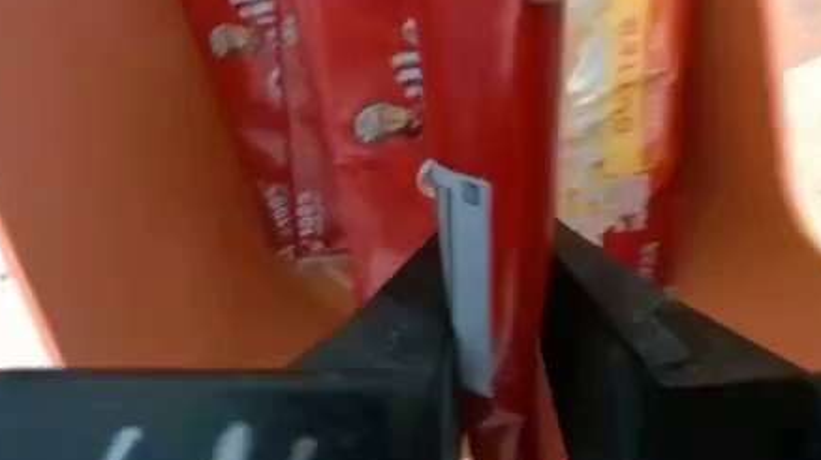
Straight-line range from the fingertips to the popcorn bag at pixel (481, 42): 5.8 centimeters.
